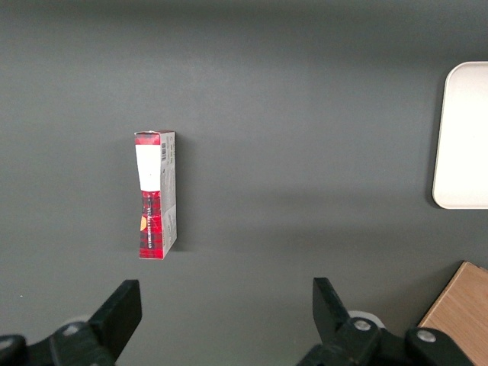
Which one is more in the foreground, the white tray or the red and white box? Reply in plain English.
From the camera's viewpoint, the closer of the white tray and the red and white box is the red and white box.
